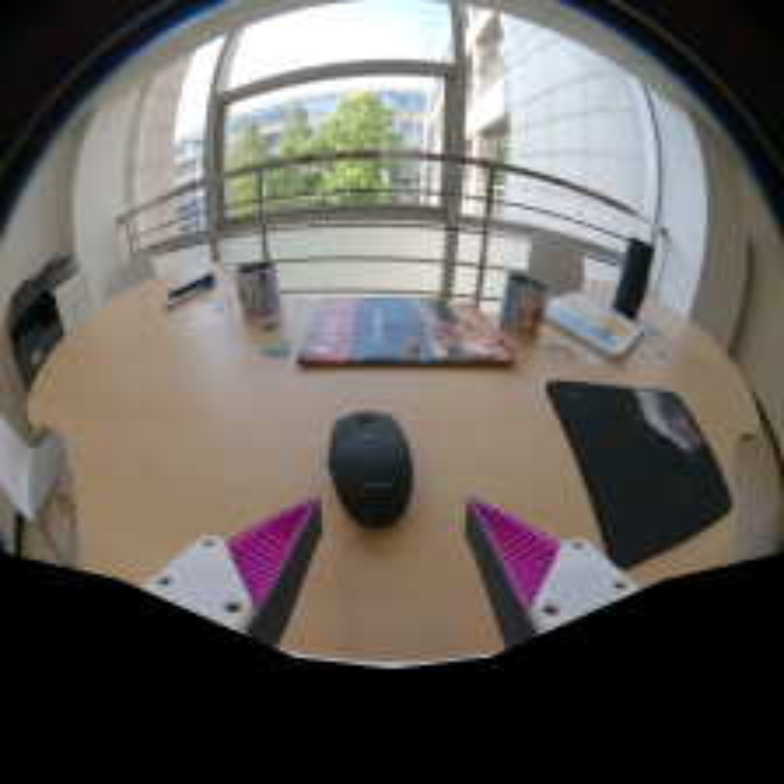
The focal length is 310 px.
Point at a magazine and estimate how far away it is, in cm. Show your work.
Location: (348, 330)
Edges: (310, 329), (495, 333)
Size in pixels = √((495 − 310)² + (333 − 329)²) = 185 px
True size ≈ 27.4 cm
Distance = focal length × true size / size in pixels = 310 × 27.4 / 185 = 45.9 cm
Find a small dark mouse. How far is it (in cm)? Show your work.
Location: (372, 470)
Edges: (330, 470), (411, 470)
Size in pixels = 411 − 330 = 81 px
True size ≈ 5.9 cm
Distance = focal length × true size / size in pixels = 310 × 5.9 / 81 = 22.6 cm
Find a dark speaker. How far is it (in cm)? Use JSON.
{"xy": [635, 274], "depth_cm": 51.8}
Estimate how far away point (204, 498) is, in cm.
21.4
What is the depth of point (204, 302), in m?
0.551
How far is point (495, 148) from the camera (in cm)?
124.4
